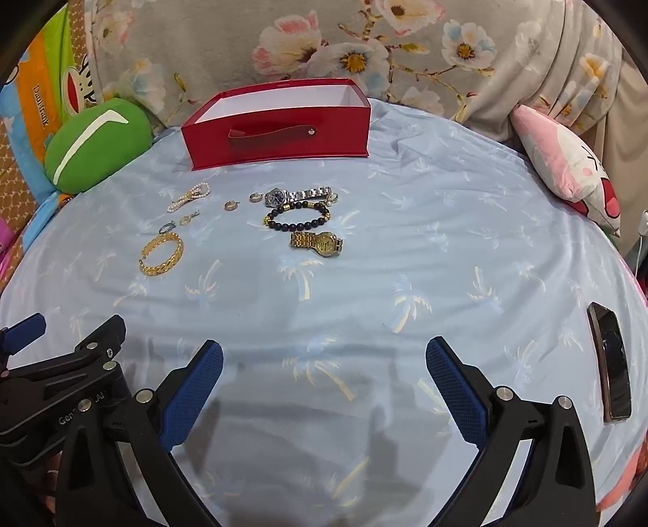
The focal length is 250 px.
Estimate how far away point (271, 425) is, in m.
0.14
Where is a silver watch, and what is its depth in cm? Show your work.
Pixel: (278, 196)
Endpoints: (264, 198), (328, 196)
Size in pixels = √((328 − 264)² + (198 − 196)²) = 64 px
Actual size ≈ 8.1 cm
Depth = focal length × actual size / size in pixels = 250 × 8.1 / 64 = 31.6 cm
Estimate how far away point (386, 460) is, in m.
0.12
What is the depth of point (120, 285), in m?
0.21
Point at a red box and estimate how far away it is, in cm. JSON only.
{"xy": [309, 118], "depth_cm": 34.2}
